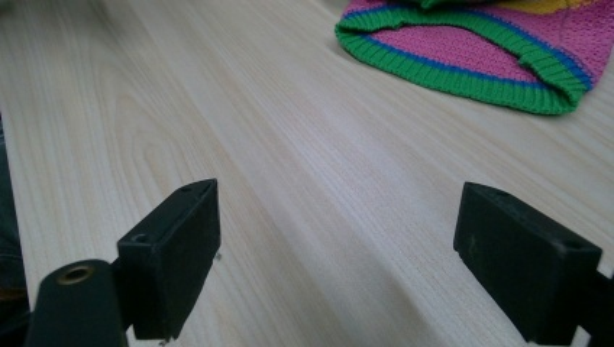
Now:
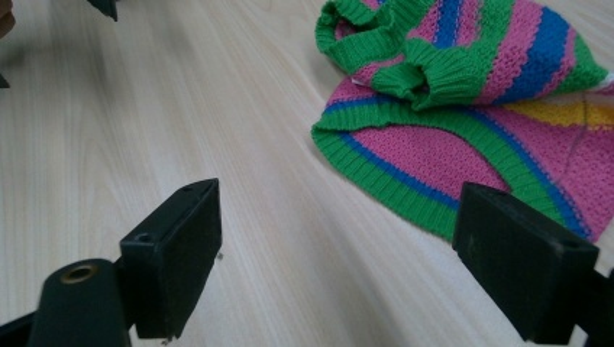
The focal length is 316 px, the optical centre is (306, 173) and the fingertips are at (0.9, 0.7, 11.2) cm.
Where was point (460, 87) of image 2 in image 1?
out of view
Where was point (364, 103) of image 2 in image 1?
[376, 10]
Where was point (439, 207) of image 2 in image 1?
[461, 77]
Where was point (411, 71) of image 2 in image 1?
out of view
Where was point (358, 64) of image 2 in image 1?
out of view
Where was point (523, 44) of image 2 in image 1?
out of view
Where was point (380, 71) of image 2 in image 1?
out of view
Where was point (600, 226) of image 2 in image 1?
[599, 69]
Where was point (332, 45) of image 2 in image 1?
out of view
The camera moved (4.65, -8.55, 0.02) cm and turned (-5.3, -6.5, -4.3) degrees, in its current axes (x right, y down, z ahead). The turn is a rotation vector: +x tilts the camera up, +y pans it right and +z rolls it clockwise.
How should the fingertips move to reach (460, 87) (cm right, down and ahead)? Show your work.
Same point in image 1: out of view, so can't triangulate
Depth: about 17.0 cm
Right of the camera = (x - centre x) * depth / focal length = (460 - 306) * 17.0 / 316 = 8.3 cm
Down from the camera = (y - centre y) * depth / focal length = (87 - 173) * 17.0 / 316 = -4.6 cm
From the fingertips = (right, down, depth) - fingertips = (8.3, -4.6, 17.0) - (0.9, 0.7, 11.2) = (7.4, -5.3, 5.8) cm
Between the fingers? no
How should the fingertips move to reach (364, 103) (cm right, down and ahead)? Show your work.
Same point in image 1: (376, 10)
Lens distortion: small
Corrected for the turn = (376, 10) rotated by (5.3, 6.5, 4.3) degrees = (434, -28)
Shift in y = -28 - 103 = -131 px
Pixels from centre = -28 - 173 = -201 px
Depth = (focal length * move down - pixels from centre * move ahead) / shift = (316 * (-8.55) - (-201) * 0.02) / (-131) = (-2701.8 - (-4.02)) / (-131) = -2697.78 / (-131) = 20.6 cm
Right of the camera = (x - centre x) * depth / focal length = (364 - 306) * 20.6 / 316 = 3.8 cm
Down from the camera = (y - centre y) * depth / focal length = (103 - 173) * 20.6 / 316 = -4.6 cm
From the fingertips = (right, down, depth) - fingertips = (3.8, -4.6, 20.6) - (0.9, 0.7, 11.2) = (2.9, -5.3, 9.4) cm
Between the fingers? no
